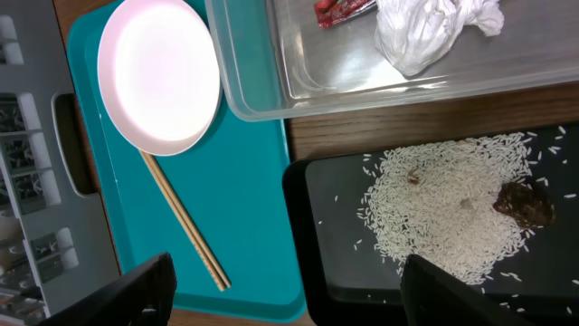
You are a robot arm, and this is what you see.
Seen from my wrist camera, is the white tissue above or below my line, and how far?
up by 0.07 meters
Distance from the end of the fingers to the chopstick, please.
about 0.33 meters
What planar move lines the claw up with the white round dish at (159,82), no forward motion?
left by 0.16 meters, then up by 0.01 meters
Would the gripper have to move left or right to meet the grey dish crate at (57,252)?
left
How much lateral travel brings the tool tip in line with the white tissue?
right by 0.09 meters
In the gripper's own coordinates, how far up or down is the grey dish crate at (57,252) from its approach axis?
down by 0.21 meters
